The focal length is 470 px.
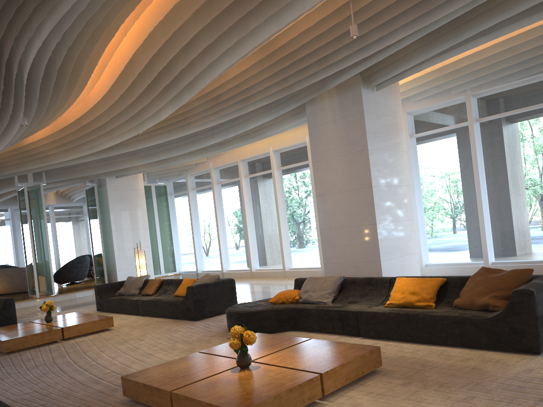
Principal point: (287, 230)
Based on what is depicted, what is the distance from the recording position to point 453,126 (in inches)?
370

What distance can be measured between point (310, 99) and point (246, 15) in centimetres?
339

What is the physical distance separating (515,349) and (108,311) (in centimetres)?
805

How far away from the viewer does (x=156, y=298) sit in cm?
867

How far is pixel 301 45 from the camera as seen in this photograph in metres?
6.68

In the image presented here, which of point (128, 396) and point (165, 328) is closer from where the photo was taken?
point (128, 396)

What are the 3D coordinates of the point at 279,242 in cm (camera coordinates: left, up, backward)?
(24, -33, -1323)

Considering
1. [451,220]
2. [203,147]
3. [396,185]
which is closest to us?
[396,185]

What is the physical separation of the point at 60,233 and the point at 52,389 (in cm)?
1790

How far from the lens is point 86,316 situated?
26.4 ft

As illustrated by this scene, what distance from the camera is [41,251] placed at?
45.0ft

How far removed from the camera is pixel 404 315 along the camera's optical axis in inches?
192

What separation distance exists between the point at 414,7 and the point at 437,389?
13.8 feet

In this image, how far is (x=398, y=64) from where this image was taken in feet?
23.2

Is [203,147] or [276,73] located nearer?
[276,73]

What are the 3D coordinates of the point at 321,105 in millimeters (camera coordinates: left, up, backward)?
(-594, 2241, -8397)

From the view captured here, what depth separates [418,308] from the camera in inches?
203

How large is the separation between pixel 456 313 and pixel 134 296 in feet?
23.0

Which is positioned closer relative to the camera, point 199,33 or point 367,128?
point 199,33

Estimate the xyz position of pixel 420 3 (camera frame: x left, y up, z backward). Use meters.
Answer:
(-1.50, 2.57, -5.32)

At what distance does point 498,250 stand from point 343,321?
4.99 meters

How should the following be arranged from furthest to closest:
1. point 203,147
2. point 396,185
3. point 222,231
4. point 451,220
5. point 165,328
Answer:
point 222,231
point 203,147
point 451,220
point 396,185
point 165,328

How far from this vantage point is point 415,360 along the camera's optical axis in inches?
169
